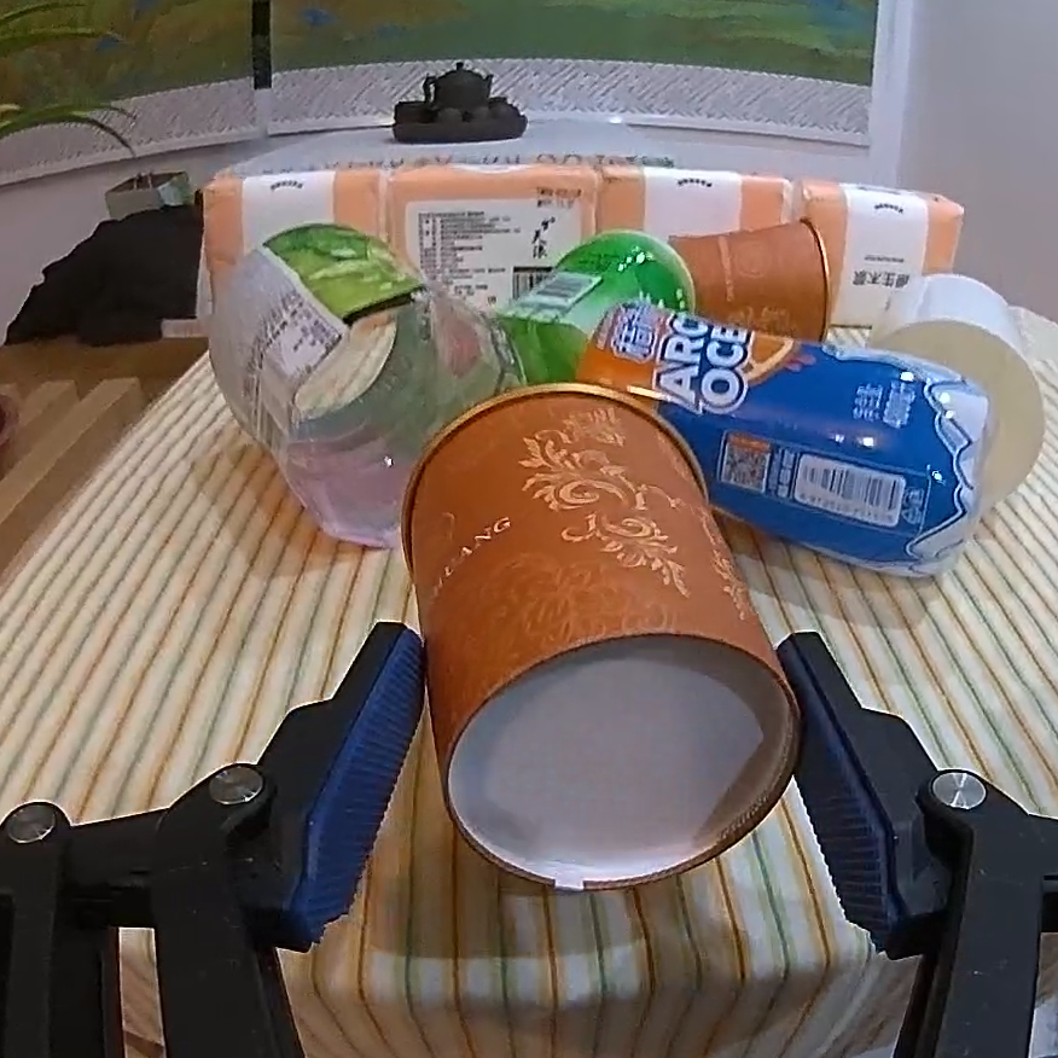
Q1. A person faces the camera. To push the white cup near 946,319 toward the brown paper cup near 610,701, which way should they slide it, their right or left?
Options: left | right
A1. right

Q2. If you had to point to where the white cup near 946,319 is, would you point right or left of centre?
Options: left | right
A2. right

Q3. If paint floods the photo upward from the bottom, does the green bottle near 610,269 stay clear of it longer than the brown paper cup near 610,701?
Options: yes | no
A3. yes

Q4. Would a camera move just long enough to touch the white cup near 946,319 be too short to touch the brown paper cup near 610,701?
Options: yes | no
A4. no

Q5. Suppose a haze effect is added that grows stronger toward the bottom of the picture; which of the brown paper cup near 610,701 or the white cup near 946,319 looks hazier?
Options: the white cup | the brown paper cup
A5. the brown paper cup

